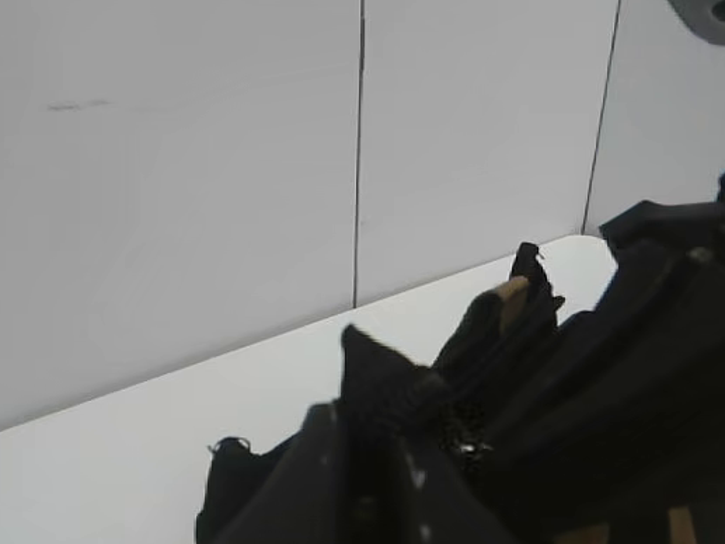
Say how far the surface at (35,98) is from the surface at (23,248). Roughly 0.105 m.
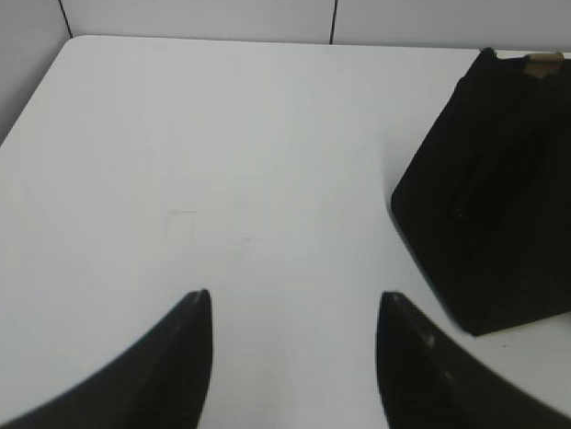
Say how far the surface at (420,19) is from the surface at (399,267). Roughly 0.414 m.
